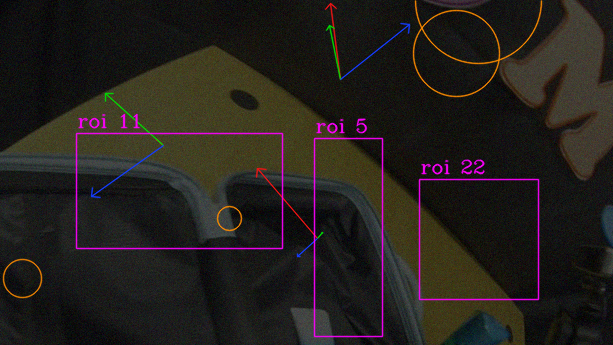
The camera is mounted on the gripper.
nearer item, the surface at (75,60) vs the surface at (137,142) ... The surface at (137,142).
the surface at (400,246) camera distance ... 602 mm.
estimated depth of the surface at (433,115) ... 631 mm.
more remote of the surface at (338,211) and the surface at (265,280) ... The surface at (338,211).
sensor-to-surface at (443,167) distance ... 684 mm.
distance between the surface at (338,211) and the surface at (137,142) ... 278 mm.
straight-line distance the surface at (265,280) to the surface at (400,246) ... 334 mm.
